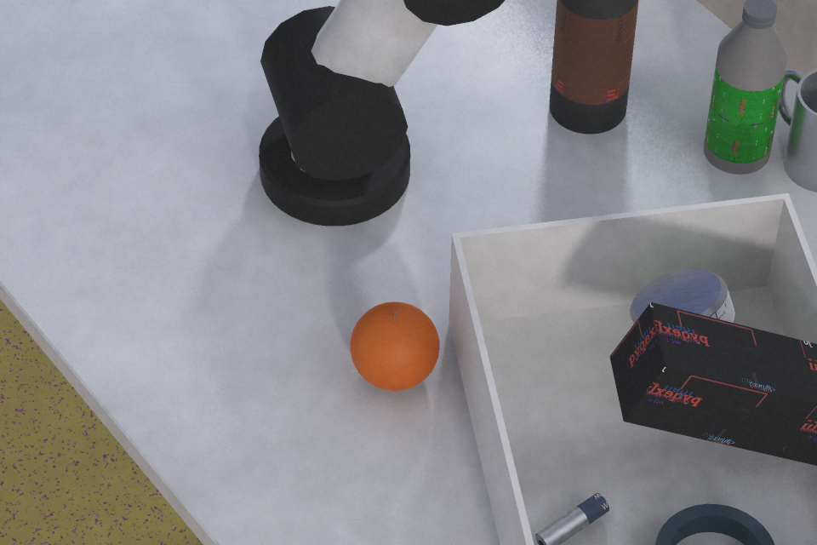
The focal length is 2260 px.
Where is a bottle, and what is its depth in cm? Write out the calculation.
Position in the image: (746, 92)
Endpoints: (713, 80), (781, 91)
Apparent span = √((781 − 713)² + (91 − 80)²) = 69 px
Actual span ≈ 6.3 cm
Depth = focal length × actual span / apparent span = 2260 × 6.3 / 69 = 206.3 cm
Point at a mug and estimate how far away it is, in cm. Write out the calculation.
Position in the image: (801, 129)
Endpoints: (797, 71), (797, 184)
Apparent span = 184 − 71 = 113 px
Actual span ≈ 10.7 cm
Depth = focal length × actual span / apparent span = 2260 × 10.7 / 113 = 214.0 cm
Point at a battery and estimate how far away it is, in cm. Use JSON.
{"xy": [573, 521], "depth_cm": 186.8}
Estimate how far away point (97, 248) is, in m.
2.094
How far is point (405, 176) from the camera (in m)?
2.125
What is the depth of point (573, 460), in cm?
193.4
